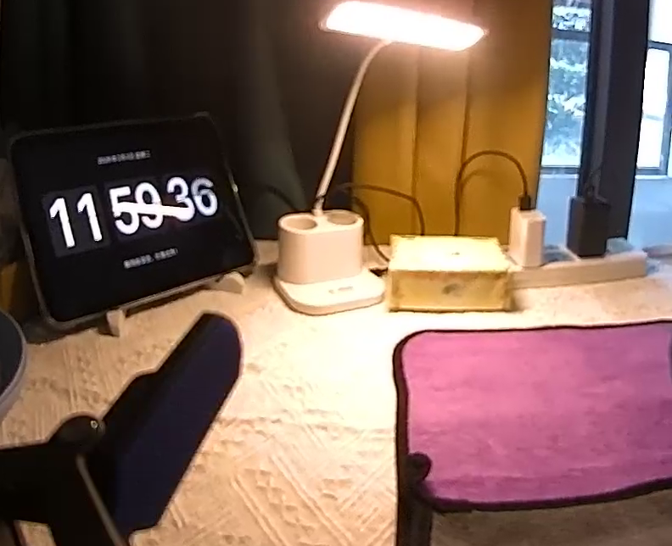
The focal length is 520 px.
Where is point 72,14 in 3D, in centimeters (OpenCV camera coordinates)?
(-34.8, -29.2, 53.2)

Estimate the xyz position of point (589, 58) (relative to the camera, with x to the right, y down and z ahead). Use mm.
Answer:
(372, -316, 658)

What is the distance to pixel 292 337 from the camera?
47.0 centimetres

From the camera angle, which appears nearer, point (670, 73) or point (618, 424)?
point (618, 424)

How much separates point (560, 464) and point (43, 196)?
0.471m

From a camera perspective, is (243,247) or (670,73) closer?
(243,247)

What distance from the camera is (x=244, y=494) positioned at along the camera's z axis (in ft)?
0.967

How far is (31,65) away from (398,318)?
0.530 meters

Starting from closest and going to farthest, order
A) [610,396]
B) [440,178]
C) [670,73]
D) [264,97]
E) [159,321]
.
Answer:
[610,396] < [159,321] < [264,97] < [440,178] < [670,73]

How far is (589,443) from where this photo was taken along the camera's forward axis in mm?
309

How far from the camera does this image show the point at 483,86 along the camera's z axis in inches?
21.41

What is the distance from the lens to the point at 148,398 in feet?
0.298

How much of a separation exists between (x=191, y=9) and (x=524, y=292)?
488 mm

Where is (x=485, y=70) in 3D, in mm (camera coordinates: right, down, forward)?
(165, -226, 534)

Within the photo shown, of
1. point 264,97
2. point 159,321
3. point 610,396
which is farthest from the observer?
point 264,97

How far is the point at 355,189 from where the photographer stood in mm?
623

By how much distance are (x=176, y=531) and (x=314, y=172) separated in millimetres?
453

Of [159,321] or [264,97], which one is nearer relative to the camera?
[159,321]

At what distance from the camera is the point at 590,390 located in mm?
363

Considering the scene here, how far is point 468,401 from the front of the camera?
370 mm

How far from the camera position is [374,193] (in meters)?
0.615

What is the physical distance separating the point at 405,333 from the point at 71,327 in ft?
1.045

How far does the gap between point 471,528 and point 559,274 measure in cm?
37.4
